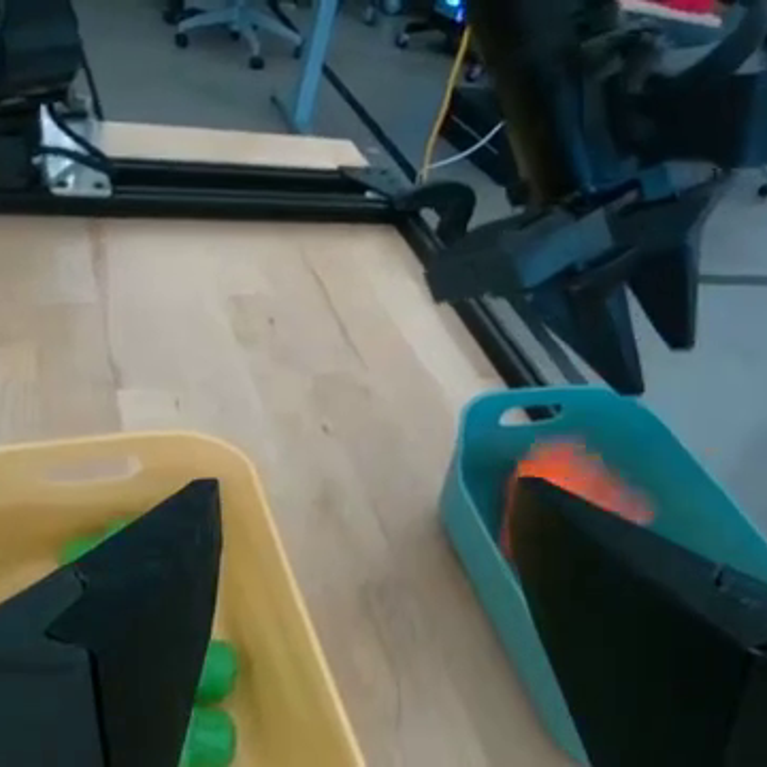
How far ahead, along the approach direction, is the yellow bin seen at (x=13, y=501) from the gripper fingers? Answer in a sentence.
The fingertips would draw level with the yellow bin after a forward move of 17.9 cm.
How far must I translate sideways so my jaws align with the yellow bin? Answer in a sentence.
Centering the tool tip on the yellow bin calls for a sideways translation of 14.2 cm left.
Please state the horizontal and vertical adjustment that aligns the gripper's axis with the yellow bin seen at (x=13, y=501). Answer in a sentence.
Aligning the claw with the yellow bin seen at (x=13, y=501) in the gripper's frame takes 14.2 cm left and 10.4 cm down.
